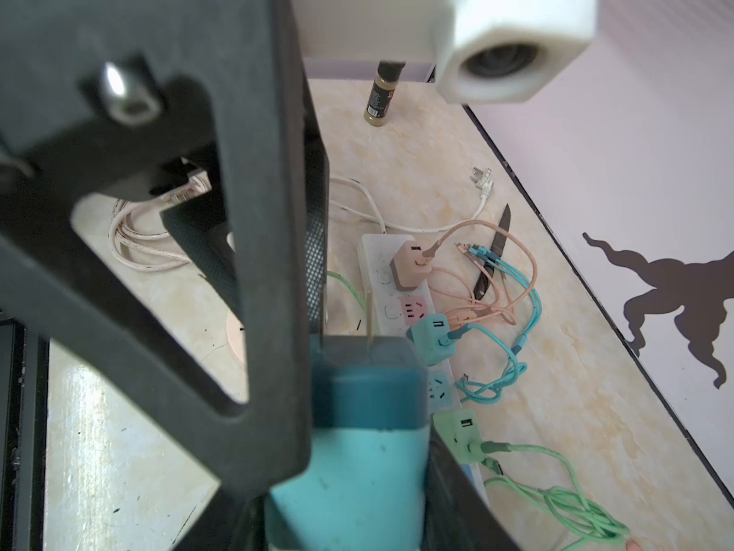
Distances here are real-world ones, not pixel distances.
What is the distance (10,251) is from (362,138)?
1.752 feet

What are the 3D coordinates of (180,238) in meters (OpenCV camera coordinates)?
(-0.071, -0.013, 0.112)

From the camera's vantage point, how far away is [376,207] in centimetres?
45.9

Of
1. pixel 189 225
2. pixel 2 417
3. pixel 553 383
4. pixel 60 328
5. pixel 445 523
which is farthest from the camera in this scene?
pixel 553 383

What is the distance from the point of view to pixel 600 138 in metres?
0.519

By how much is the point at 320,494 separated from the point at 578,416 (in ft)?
1.535

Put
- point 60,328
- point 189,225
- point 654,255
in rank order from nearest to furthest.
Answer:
point 60,328 < point 189,225 < point 654,255

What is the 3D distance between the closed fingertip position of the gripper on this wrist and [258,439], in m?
0.047

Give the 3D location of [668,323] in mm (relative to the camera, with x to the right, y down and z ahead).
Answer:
(449, 66, 499)

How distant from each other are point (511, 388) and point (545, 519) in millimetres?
124

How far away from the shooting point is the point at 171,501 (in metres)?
0.254

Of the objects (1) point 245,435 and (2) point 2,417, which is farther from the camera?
(2) point 2,417

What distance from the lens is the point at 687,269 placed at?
0.471 m

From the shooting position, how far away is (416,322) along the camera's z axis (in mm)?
372

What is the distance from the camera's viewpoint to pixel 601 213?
0.540 m

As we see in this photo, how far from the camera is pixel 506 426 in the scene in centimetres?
38.7

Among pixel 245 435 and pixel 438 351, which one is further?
pixel 438 351

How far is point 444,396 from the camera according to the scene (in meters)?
0.343

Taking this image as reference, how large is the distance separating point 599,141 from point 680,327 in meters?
0.287

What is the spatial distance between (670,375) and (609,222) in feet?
0.760

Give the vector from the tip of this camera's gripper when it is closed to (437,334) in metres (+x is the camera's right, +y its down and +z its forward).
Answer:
(0.077, 0.007, 0.223)

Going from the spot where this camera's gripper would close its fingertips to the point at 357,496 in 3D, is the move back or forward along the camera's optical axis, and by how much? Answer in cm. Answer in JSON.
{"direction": "back", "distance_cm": 2.2}

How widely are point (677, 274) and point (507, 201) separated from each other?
0.821 feet

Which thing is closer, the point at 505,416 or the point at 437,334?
the point at 437,334

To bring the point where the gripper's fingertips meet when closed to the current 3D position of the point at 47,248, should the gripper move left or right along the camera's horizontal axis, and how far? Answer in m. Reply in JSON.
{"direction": "left", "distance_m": 0.046}

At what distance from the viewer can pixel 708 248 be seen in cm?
44.9

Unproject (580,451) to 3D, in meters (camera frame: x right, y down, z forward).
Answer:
(0.260, 0.200, 0.405)
